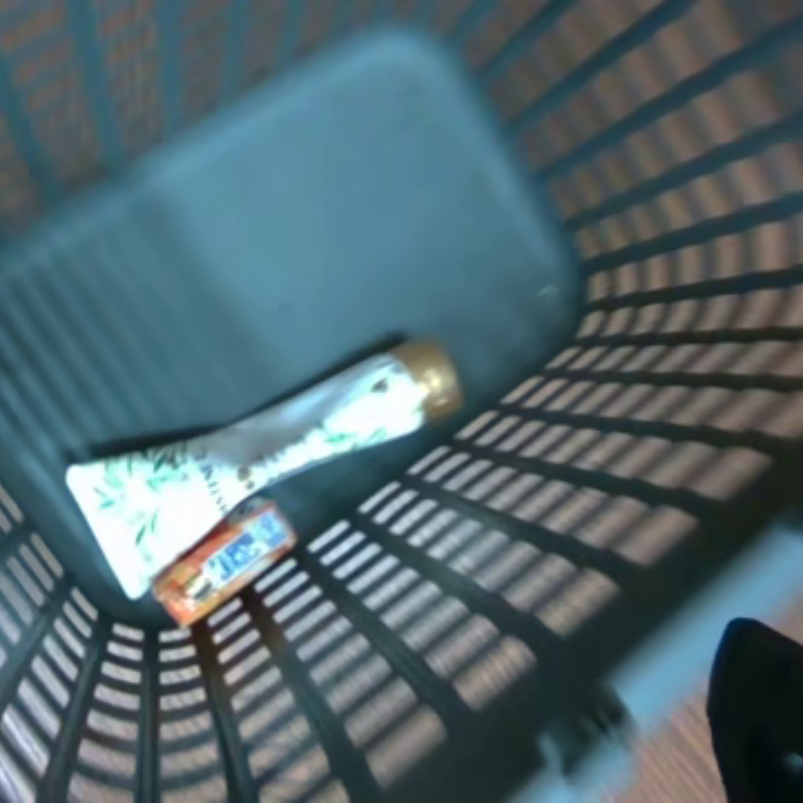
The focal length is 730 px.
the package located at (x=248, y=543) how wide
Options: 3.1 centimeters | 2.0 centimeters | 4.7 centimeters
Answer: 3.1 centimeters
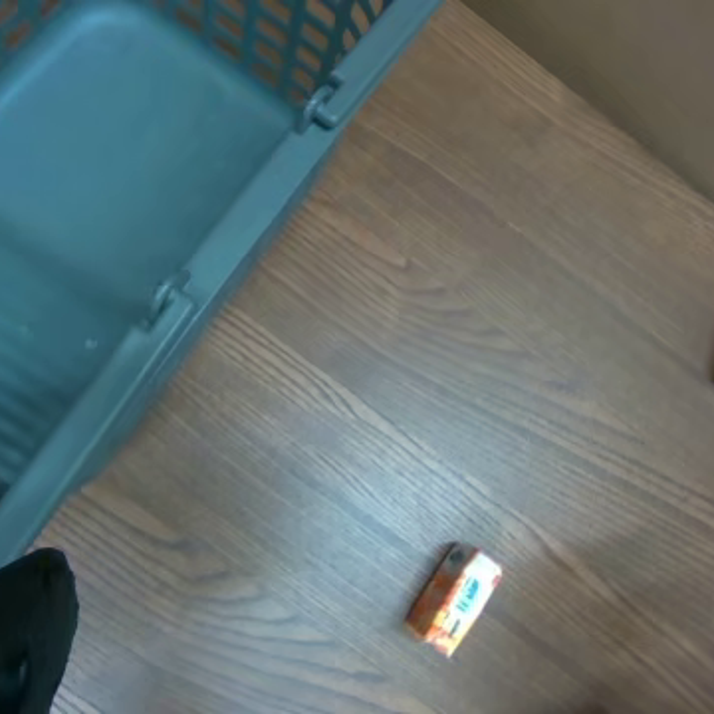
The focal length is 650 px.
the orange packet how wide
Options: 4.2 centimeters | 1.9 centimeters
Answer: 4.2 centimeters
